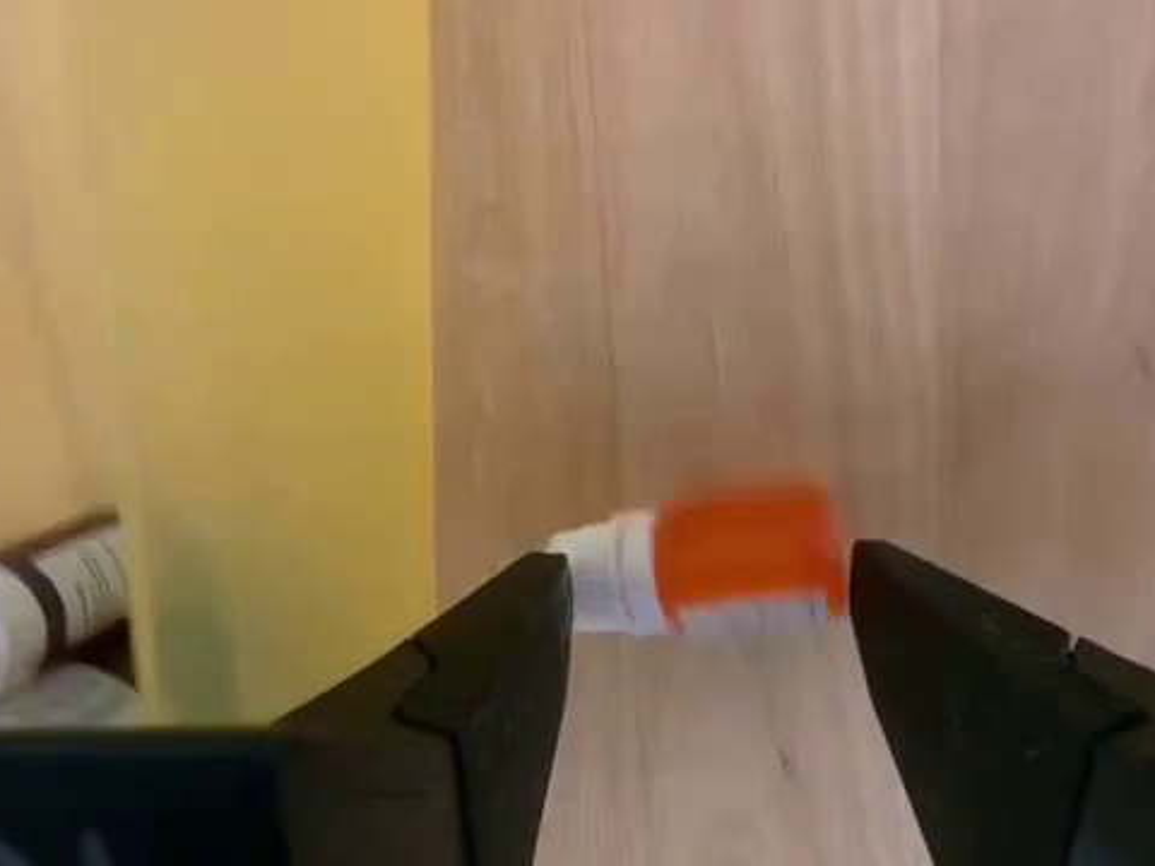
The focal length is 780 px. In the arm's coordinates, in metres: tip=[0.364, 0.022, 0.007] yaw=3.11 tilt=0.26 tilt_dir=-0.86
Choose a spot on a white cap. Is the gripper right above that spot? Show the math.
White cap: pixel (605, 576)
Where the gripper would land: (714, 568)
Error right in the picture ≈ -0.015 m
Error up in the picture ≈ 0.000 m
Picture right, in the arm's axes = (cos(yaw), sin(yaw)) = (cos(3.11), sin(3.11)) = (-1.000, 0.032)
Picture up, in the arm's axes = (-sin(yaw), cos(yaw)) = (-0.032, -1.000)
Move = error right · picture right + error up · picture up = -0.015 · (-1.000, 0.032) + 0.000 · (-0.032, -1.000) = (0.015, 0.000) m
Target = tip + move = (0.364, 0.022) + (0.015, 0.000) = (0.379, 0.022) m
Distance to move = √(0.015² + 0.000²) = 0.015 m
Lined up (within 0.02 m)? 0.015 < 0.02, so yes
